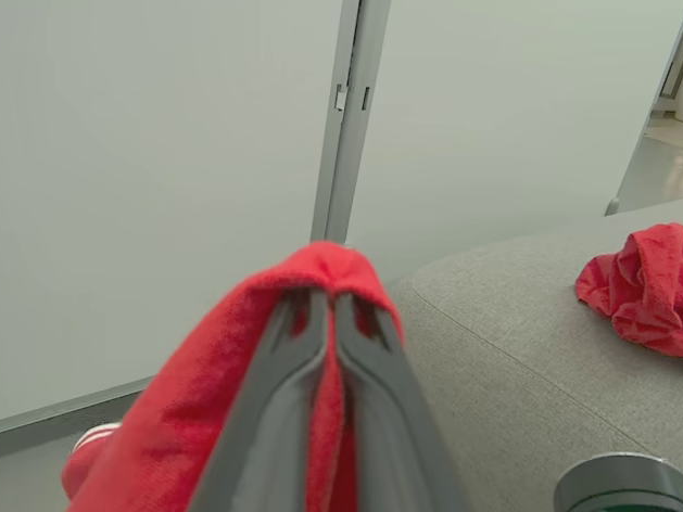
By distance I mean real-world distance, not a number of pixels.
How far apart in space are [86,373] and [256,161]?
1.183 feet

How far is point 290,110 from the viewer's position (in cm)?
70.9

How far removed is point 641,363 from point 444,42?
1.851 ft

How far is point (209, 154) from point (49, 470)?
0.46 metres

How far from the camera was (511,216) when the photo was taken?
3.894 ft

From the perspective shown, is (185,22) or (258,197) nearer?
(185,22)

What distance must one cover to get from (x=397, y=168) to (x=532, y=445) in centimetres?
52.9

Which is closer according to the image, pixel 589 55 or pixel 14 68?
pixel 14 68

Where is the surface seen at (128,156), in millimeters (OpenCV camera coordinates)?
(-243, -114, 596)

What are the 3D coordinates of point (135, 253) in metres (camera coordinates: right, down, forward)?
(-0.257, -0.004, 0.654)

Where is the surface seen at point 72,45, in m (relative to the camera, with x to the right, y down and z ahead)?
(-0.267, -0.211, 0.507)

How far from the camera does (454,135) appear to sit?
0.94m

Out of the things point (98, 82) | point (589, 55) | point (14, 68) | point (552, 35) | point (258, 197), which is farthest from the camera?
point (589, 55)

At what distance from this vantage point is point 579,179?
4.287 ft

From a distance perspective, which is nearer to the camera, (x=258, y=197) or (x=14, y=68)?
(x=14, y=68)

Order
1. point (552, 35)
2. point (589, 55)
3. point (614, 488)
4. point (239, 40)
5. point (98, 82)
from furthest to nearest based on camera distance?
point (589, 55) > point (552, 35) > point (239, 40) > point (98, 82) > point (614, 488)

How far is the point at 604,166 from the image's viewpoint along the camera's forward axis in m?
1.36

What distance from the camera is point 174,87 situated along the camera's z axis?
1.948 ft

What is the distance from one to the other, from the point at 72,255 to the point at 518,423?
0.51m

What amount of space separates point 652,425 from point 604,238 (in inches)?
14.59

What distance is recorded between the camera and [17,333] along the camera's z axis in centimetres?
60.2

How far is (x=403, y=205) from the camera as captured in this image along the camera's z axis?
0.95 metres

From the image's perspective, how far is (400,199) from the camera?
93.1 cm
